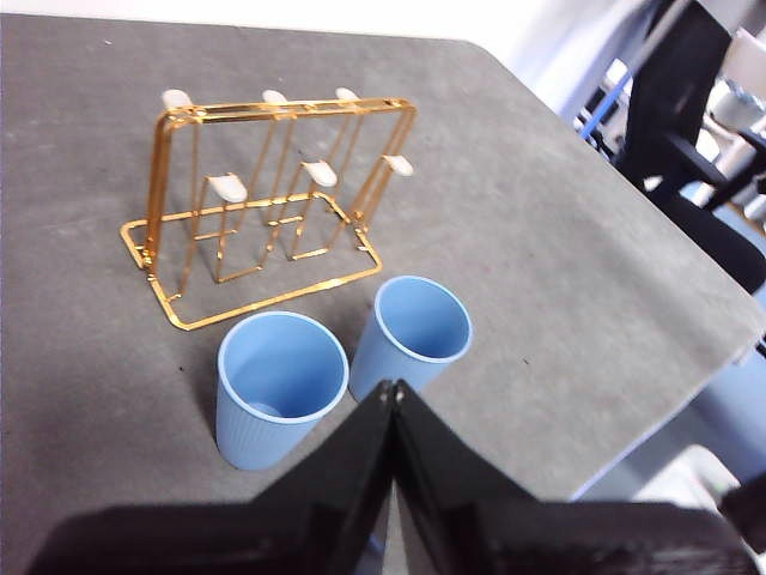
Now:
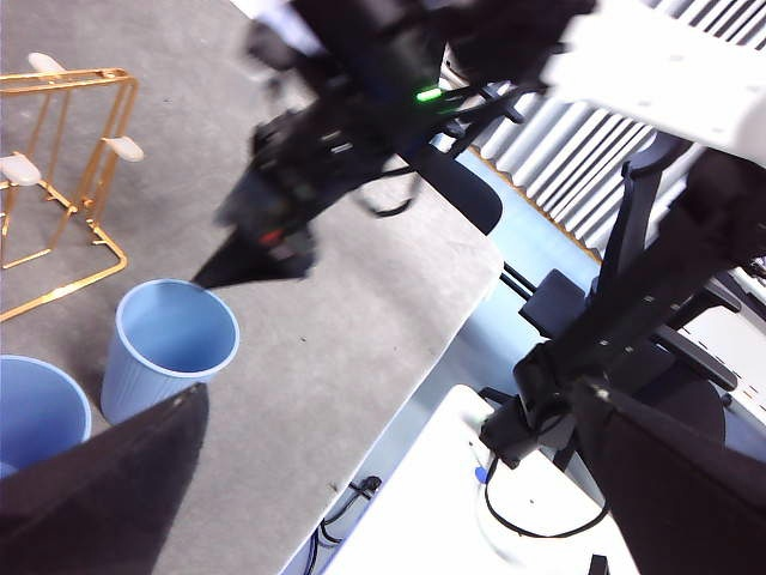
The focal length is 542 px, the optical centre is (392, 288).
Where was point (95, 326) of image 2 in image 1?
[352, 315]
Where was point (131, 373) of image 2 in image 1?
[379, 349]
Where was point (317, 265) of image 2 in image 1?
[548, 293]
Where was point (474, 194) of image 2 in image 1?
[738, 252]
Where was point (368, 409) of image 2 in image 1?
[587, 444]
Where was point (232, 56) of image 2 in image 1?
[488, 103]
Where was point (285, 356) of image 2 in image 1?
[507, 373]
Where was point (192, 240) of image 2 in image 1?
[435, 256]
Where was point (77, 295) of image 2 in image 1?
[341, 288]
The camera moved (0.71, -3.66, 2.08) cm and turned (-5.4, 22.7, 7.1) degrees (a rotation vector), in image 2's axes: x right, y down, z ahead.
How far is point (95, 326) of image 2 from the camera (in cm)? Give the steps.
In image 1: (352, 315)
Lens distortion: small
With the camera's turn undone = (352, 315) rotated by (5.4, -22.7, -7.1) degrees = (118, 283)
Disparity in y = 283 − 326 = -43 px
Pixels from centre = 283 − 288 = -5 px
Depth = (focal length × move down − pixels from centre × move ahead) / disparity = (542 × (-3.66) − (-5) × 2.08) / (-43) = (-1983.72 − (-10.4)) / (-43) = -1973.32 / (-43) = 45.9 cm
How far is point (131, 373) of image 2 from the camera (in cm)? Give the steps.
In image 1: (379, 349)
Lens distortion: small
With the camera's turn undone = (379, 349) rotated by (5.4, -22.7, -7.1) degrees = (157, 316)
Disparity in y = 316 − 373 = -57 px
Pixels from centre = 316 − 288 = 28 px
Depth = (focal length × move down − pixels from centre × move ahead) / disparity = (542 × (-3.66) − 28 × 2.08) / (-57) = (-1983.72 − 58.24) / (-57) = -2041.96 / (-57) = 35.8 cm
